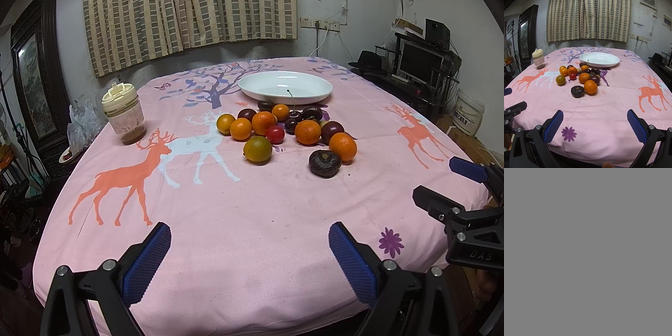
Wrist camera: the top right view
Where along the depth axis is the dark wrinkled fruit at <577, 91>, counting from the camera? 0.243 m
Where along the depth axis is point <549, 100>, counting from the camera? 0.237 m
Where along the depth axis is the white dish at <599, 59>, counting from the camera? 0.524 m
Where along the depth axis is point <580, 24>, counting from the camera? 0.981 m
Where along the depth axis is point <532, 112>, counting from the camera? 0.187 m
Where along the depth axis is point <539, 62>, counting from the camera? 0.431 m
